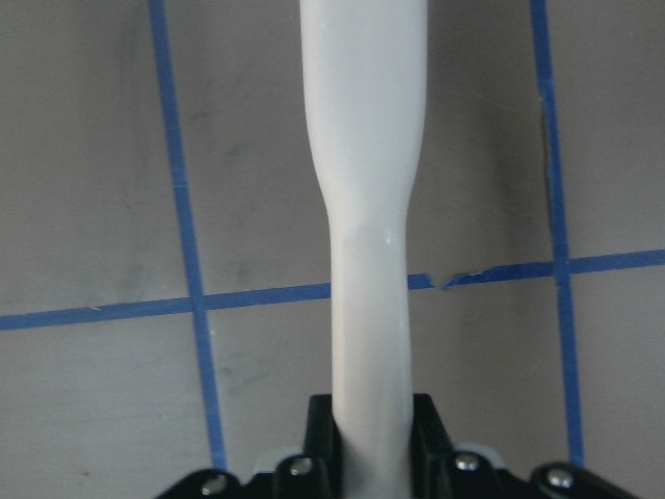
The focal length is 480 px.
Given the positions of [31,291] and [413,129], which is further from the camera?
[31,291]

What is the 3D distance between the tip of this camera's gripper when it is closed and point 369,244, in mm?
62

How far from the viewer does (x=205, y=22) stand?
300 millimetres

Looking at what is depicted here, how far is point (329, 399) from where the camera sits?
0.512 feet

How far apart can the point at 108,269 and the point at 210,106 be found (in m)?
0.12

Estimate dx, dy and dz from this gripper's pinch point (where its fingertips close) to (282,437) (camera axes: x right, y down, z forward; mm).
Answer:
(-47, 67, 163)

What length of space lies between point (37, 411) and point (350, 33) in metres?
0.32

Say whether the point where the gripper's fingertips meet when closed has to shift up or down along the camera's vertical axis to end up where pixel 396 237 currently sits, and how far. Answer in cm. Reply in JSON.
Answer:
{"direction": "up", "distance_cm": 6.2}

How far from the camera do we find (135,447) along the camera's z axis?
326 millimetres

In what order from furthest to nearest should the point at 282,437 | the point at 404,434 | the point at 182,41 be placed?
the point at 282,437, the point at 182,41, the point at 404,434

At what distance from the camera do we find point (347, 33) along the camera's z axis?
0.14 metres

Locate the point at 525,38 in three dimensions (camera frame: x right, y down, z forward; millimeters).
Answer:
(117, -130, 295)

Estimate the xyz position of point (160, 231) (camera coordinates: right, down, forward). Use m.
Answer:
(-0.112, -0.013, 0.312)

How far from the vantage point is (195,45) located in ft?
0.99

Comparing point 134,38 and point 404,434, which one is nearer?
point 404,434

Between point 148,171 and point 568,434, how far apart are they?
32.4 cm

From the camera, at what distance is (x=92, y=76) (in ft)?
1.00

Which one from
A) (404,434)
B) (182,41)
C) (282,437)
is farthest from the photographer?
(282,437)

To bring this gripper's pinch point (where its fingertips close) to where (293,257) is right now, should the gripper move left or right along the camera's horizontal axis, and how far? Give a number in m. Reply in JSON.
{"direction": "left", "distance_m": 0.038}

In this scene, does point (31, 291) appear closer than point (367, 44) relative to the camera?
No

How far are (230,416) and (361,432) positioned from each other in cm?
20.9

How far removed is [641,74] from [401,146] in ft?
0.77

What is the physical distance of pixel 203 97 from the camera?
0.30 m

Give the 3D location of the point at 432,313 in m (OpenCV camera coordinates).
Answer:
(0.064, 0.040, 0.313)

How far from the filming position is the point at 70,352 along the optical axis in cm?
32.1

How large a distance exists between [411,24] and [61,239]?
268 millimetres

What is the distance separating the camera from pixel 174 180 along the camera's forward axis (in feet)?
1.01
